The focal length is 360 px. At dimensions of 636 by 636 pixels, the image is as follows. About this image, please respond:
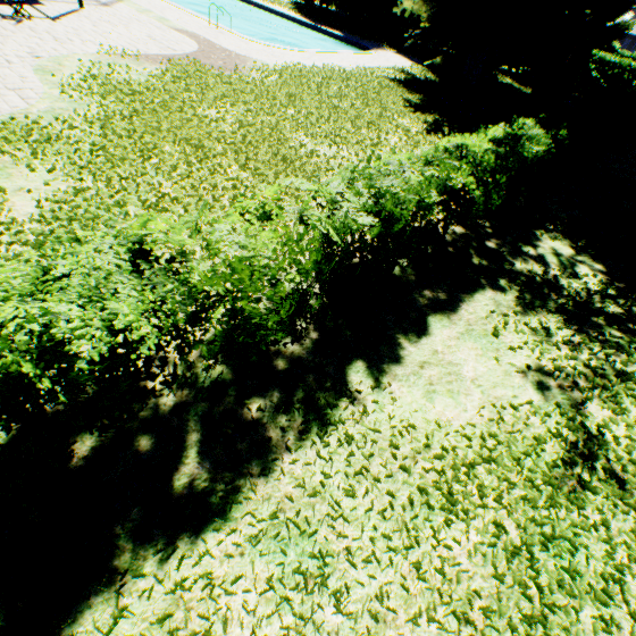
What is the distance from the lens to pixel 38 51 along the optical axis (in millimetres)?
11327

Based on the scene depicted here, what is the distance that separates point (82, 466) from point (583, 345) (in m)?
6.78

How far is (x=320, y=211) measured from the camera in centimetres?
760

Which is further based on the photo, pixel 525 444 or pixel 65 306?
pixel 525 444

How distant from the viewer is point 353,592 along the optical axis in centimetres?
300

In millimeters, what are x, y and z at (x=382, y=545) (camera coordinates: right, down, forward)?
(573, 1995, 3260)

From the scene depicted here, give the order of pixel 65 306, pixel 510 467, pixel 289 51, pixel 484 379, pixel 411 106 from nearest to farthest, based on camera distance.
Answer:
pixel 65 306 → pixel 510 467 → pixel 484 379 → pixel 411 106 → pixel 289 51

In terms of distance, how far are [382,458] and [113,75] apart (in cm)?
1343

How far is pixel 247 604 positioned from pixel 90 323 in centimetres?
244

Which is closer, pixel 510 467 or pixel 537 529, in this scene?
pixel 537 529

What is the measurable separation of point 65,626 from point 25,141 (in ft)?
27.9

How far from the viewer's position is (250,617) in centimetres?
284

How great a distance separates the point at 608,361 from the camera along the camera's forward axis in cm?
530

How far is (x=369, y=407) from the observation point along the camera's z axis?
4.37 m

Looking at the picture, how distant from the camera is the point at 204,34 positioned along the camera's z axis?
17.3 metres

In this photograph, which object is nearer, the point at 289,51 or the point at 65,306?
the point at 65,306

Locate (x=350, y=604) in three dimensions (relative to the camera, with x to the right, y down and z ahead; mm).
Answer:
(262, 2243, 2936)

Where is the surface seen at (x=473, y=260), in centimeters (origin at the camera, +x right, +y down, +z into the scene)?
(319, -119, 731)

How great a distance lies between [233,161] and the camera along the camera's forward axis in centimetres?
854

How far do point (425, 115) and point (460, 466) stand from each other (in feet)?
48.6

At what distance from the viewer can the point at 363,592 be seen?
3001 millimetres

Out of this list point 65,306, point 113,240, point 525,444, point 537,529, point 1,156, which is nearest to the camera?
point 65,306

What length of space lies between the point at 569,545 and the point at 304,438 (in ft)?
8.76
